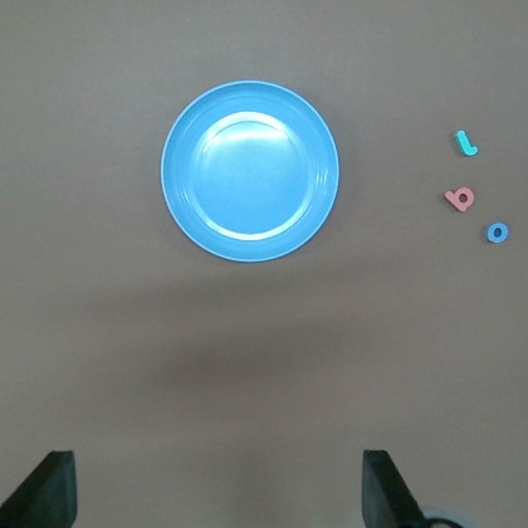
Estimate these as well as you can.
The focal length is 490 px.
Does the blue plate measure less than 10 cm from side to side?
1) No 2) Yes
1
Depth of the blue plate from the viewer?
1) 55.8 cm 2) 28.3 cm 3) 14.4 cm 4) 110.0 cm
1
